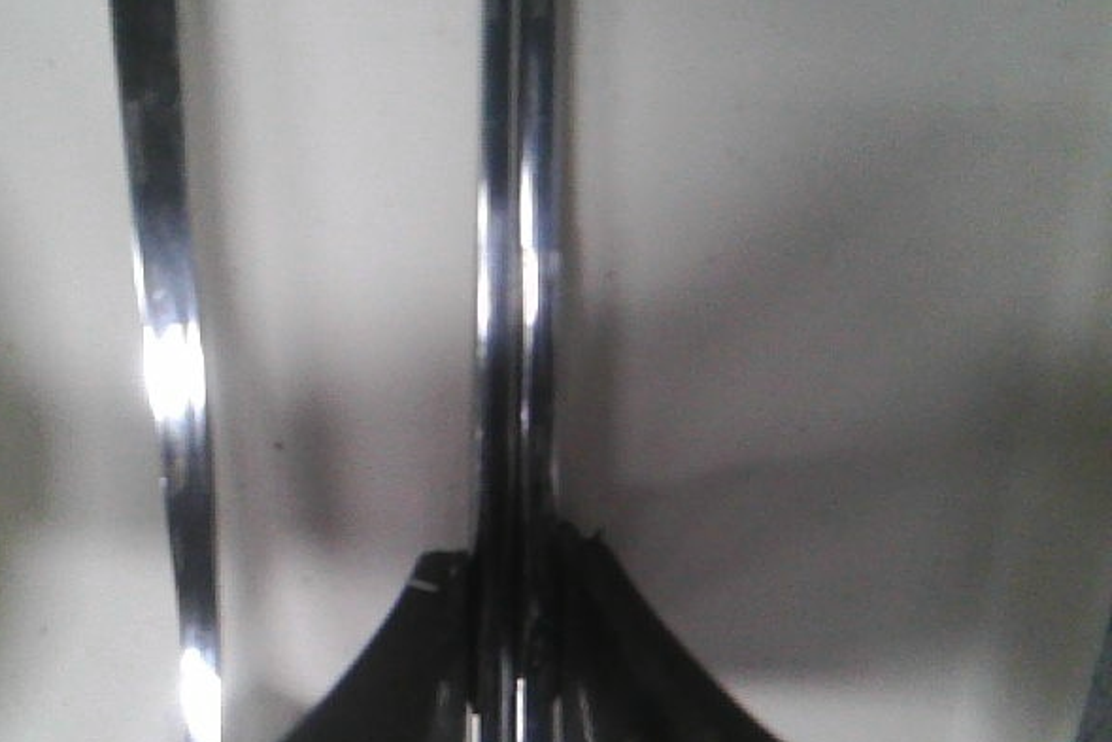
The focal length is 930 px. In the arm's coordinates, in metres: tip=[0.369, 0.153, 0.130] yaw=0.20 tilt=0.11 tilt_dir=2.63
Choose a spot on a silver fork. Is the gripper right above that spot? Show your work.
Silver fork: at (165, 204)
Going straight down, the gripper lands at: (528, 597)
Offset right in the picture ≈ -0.043 m
Offset up in the picture ≈ 0.051 m
Picture right, in the arm's axes = (cos(yaw), sin(yaw)) = (cos(0.20), sin(0.20)) = (0.980, 0.199)
Picture up, in the arm's axes = (-sin(yaw), cos(yaw)) = (-0.199, 0.980)
Move = offset right · picture right + offset up · picture up = -0.043 · (0.980, 0.199) + 0.051 · (-0.199, 0.980) = (-0.052, 0.041) m
Target = tip + move = (0.369, 0.153) + (-0.052, 0.041) = (0.317, 0.194) m
Length of the move = √((-0.052)² + 0.041²) = 0.066 m
Lined up (within 0.02 m)? 0.066 ≥ 0.02, so no
